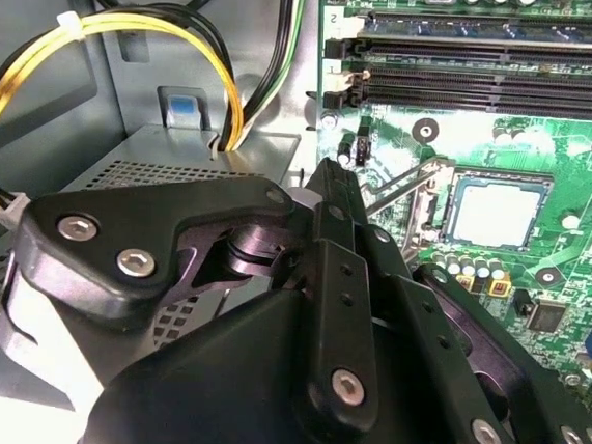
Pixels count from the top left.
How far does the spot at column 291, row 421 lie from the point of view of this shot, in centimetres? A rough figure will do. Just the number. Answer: 6
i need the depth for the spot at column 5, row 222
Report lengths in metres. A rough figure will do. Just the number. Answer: 0.15
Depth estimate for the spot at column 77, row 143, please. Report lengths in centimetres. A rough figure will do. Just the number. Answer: 20
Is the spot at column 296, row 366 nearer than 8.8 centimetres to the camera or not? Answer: Yes.
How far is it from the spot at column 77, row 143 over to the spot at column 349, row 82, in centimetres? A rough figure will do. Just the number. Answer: 13
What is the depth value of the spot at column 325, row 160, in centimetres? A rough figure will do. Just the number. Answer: 16
